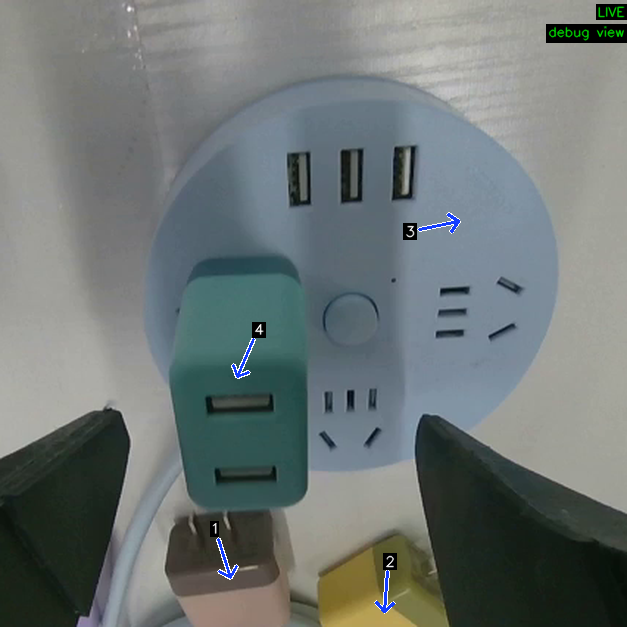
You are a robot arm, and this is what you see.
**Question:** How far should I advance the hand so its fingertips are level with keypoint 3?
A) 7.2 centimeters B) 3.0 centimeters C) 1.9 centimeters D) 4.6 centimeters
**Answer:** B) 3.0 centimeters

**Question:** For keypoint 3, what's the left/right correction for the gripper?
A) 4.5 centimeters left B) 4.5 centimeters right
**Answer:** B) 4.5 centimeters right

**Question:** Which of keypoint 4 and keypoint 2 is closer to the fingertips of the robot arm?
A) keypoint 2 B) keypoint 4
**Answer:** B) keypoint 4

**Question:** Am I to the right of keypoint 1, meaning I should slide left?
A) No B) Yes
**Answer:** B) Yes

